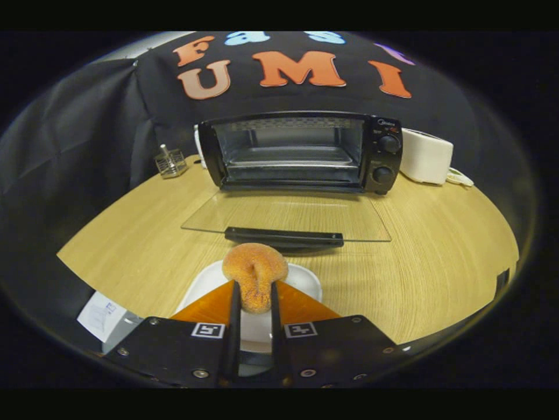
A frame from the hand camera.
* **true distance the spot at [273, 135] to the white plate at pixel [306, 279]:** 0.462 meters
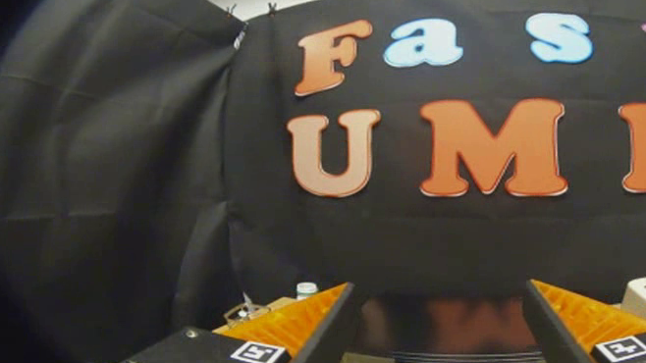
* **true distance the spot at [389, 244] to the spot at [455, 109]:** 0.409 meters
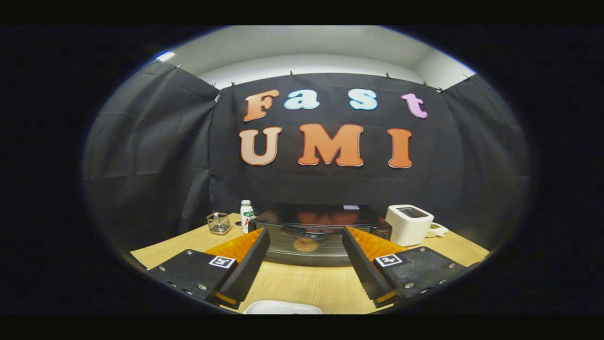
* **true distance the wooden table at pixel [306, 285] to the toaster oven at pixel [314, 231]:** 0.169 meters
